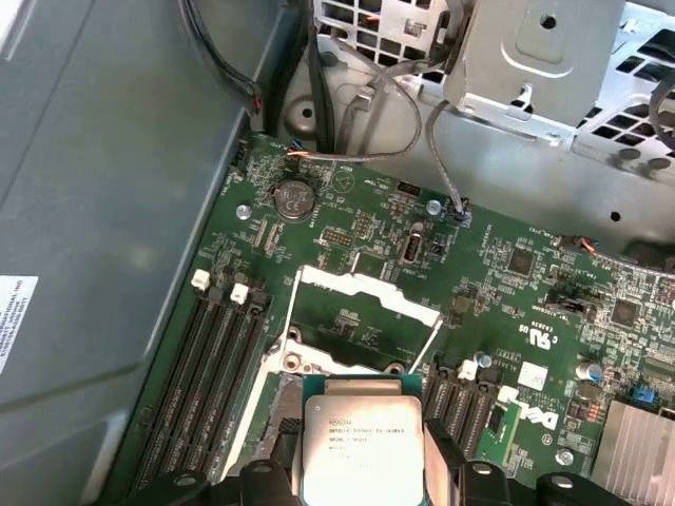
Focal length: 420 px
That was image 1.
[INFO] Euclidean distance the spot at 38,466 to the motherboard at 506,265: 0.222 meters
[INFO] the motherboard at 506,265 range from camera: 0.217 meters
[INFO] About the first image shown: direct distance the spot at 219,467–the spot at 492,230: 0.184 meters
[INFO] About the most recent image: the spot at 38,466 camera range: 0.154 meters
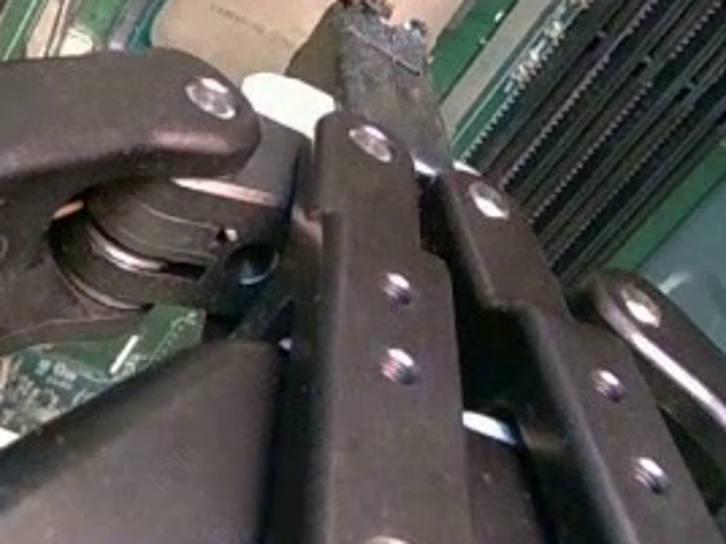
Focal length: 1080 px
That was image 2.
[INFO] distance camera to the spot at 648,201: 0.213 meters
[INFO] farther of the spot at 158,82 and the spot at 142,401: The spot at 158,82
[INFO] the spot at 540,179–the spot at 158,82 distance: 0.115 meters
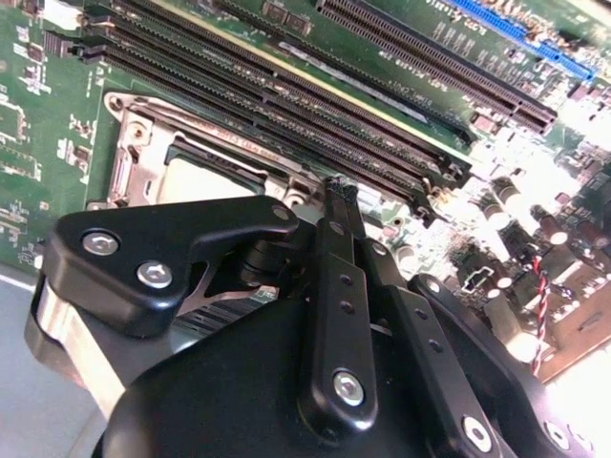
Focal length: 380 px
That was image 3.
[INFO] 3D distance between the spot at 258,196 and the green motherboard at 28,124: 0.116 meters
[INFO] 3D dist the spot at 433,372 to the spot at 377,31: 0.102 meters
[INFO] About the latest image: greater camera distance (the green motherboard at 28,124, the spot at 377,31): The green motherboard at 28,124
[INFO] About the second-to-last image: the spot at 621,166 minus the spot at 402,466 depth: 0.131 meters
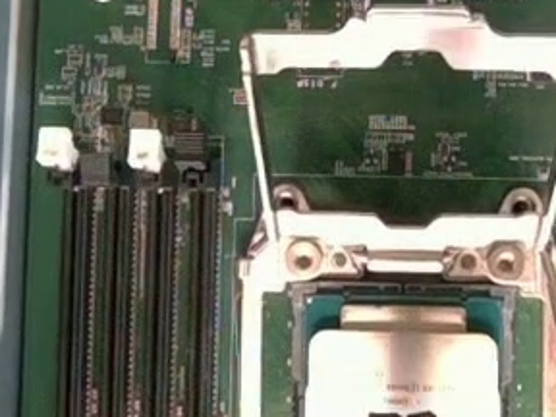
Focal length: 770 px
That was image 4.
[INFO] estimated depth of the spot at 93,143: 0.190 meters
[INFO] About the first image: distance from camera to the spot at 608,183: 0.235 meters
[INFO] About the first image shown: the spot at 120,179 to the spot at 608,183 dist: 0.247 meters
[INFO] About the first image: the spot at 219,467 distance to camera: 0.207 meters
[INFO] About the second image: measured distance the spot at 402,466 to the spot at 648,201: 0.149 meters
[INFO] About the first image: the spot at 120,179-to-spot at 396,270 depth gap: 0.076 meters
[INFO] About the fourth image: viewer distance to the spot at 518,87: 0.175 meters
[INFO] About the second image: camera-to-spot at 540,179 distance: 0.207 meters
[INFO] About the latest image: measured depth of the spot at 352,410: 0.175 meters
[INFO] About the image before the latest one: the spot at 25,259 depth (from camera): 0.202 meters
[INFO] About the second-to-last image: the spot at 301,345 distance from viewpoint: 0.076 meters
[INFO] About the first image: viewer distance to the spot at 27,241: 0.110 meters
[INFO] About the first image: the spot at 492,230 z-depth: 0.219 meters
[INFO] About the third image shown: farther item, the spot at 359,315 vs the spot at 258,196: The spot at 258,196
